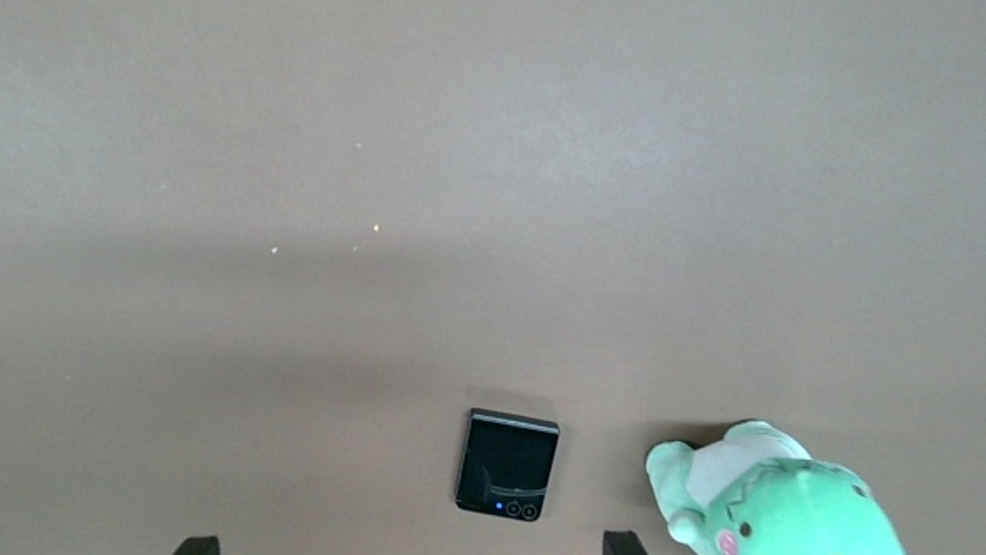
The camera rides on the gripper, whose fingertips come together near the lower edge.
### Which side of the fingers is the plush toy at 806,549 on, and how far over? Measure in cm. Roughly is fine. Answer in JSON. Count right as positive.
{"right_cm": 20}

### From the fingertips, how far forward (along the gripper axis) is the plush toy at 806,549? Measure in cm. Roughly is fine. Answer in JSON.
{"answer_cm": 17}

